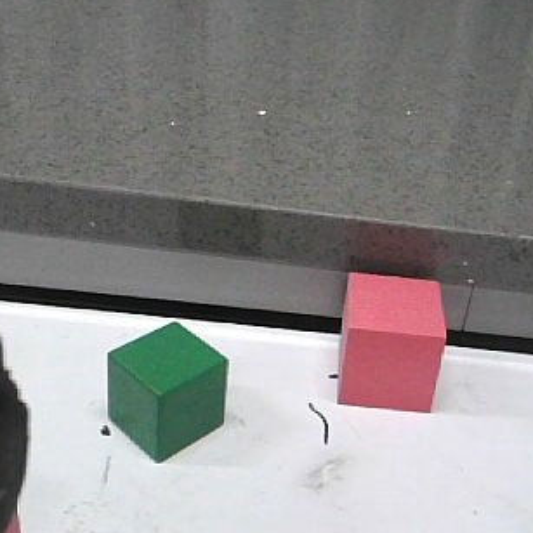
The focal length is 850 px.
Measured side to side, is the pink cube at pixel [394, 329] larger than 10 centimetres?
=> no
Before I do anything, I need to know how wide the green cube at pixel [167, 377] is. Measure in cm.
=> ~7.4 centimetres
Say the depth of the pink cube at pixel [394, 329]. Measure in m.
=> ~0.502 metres
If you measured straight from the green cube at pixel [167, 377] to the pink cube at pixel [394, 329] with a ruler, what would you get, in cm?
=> ~13.3 centimetres
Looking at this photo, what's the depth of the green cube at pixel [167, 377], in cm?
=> ~45.9 centimetres
